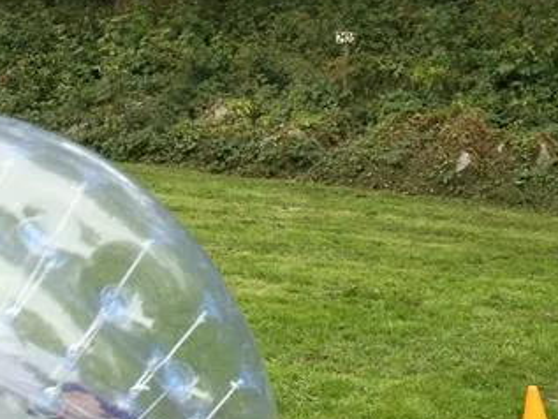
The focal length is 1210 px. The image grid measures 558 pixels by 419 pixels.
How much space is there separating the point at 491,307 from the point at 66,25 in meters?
15.2

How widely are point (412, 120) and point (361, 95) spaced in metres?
1.44

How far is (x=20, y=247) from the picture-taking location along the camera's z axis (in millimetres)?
2782

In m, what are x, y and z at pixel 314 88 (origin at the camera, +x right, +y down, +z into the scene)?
(0.50, -1.76, 17.83)

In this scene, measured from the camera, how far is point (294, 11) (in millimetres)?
20622

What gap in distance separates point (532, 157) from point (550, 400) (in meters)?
8.72

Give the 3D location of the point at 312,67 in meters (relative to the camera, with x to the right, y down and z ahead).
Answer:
(0.50, -2.14, 18.49)

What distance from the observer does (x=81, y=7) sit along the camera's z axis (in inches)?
915

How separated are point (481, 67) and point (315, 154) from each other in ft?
9.44

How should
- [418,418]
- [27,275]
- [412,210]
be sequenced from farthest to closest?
[412,210]
[418,418]
[27,275]

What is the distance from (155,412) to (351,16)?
1736cm

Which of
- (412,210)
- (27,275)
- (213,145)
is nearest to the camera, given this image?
(27,275)

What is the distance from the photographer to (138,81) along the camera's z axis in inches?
762

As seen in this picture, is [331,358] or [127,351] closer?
[127,351]

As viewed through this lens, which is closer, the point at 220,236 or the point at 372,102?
the point at 220,236

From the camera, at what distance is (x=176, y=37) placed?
20713 millimetres

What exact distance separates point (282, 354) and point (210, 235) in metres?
4.24

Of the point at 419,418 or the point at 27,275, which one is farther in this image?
the point at 419,418

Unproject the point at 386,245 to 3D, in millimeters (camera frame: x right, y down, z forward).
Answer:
(940, 316, 11049)

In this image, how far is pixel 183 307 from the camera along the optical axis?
297cm

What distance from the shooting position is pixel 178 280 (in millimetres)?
3006

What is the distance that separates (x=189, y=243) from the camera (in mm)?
3170

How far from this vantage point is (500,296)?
9083 millimetres
